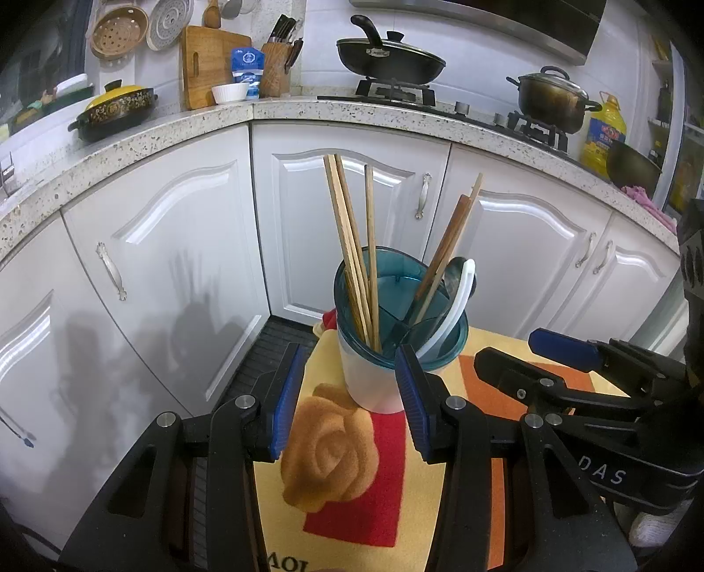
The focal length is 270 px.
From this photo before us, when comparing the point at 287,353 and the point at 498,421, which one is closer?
the point at 498,421

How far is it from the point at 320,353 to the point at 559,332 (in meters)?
0.77

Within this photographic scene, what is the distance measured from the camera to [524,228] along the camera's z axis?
508 millimetres

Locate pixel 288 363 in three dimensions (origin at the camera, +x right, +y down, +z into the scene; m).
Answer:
(-0.024, 0.030, 0.102)

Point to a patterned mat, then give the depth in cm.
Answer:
[343, 458], 23.1 cm

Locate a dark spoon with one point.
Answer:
(455, 274)

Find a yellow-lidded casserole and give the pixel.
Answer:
(115,110)

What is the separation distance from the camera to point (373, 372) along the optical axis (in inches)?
8.05

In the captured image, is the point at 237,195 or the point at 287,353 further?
the point at 237,195

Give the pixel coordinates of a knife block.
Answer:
[276, 66]

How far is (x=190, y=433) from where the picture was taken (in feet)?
0.22

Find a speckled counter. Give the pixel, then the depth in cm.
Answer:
(307, 110), 45.9 cm

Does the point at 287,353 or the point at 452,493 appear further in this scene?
the point at 287,353

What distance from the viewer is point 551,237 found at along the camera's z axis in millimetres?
496

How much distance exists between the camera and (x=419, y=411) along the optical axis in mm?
78

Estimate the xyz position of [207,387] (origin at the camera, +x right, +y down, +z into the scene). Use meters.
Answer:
(-0.378, 0.268, 0.620)

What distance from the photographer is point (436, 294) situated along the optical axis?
25.9 cm

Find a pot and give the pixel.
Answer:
(554, 101)

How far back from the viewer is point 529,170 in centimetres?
42.4

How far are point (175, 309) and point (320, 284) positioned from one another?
43.1cm

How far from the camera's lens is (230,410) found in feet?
0.24

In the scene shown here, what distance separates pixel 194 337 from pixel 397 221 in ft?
1.76

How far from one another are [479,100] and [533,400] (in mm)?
1094
